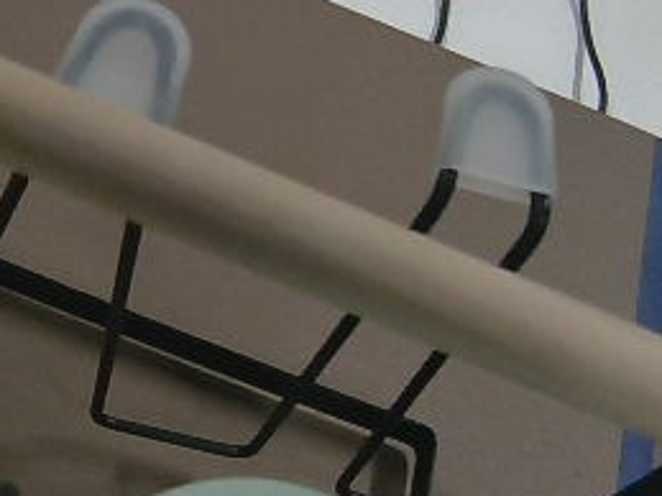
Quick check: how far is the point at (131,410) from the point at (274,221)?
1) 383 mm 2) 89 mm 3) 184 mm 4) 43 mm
3
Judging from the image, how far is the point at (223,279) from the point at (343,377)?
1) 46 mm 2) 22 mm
1
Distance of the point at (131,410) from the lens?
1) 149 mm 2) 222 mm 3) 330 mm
3
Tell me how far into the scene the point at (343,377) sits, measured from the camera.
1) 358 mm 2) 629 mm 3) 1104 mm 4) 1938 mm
1
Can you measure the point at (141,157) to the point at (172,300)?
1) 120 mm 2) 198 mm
2
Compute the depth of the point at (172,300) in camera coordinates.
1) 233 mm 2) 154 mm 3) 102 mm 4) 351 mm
4
